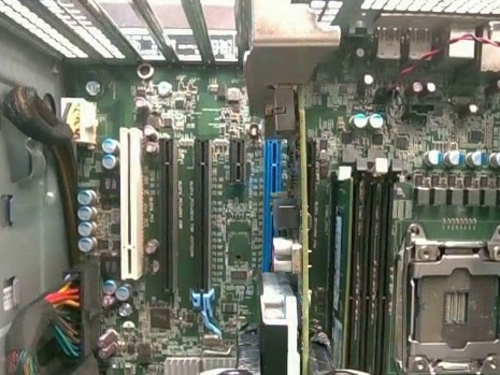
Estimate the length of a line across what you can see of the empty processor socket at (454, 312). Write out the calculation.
Physical size ≈ 8.3 cm
Endpoints: (452, 374), (458, 241)
Size in the image = √((458 - 452)² + (374 - 241)²) = 133 px
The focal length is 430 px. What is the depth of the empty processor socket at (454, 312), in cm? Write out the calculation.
Depth = focal length × physical size / size in the image = 430 × 8.3 / 133 = 26.8 cm
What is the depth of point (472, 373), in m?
0.26
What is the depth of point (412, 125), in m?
0.25
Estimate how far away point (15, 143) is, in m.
0.20
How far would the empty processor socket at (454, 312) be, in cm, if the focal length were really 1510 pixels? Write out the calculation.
Depth = focal length × physical size / size in the image = 1510 × 8.3 / 133 = 94.2 cm
